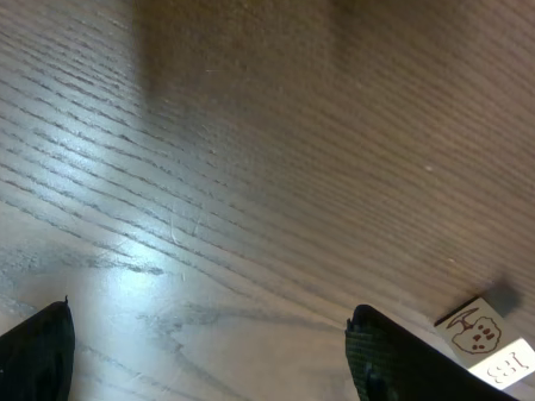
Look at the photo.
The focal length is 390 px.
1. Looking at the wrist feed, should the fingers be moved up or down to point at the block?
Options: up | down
down
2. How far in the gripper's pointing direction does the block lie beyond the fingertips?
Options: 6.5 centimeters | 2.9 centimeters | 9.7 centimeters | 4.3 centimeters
6.5 centimeters
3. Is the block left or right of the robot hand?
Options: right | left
right
